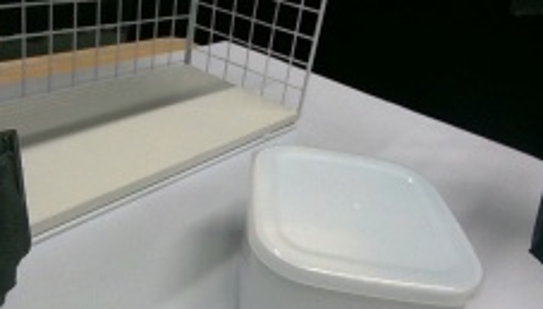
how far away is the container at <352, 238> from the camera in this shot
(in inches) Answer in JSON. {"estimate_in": 9.9}
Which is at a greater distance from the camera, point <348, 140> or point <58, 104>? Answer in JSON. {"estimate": "point <348, 140>"}
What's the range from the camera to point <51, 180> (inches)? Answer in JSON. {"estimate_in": 12.9}
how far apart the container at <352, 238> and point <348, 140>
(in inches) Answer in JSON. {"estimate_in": 10.9}
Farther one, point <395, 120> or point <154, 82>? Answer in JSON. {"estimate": "point <395, 120>"}
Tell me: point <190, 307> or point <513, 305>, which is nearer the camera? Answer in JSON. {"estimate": "point <190, 307>"}
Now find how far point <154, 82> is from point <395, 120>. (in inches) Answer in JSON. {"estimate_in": 10.6}
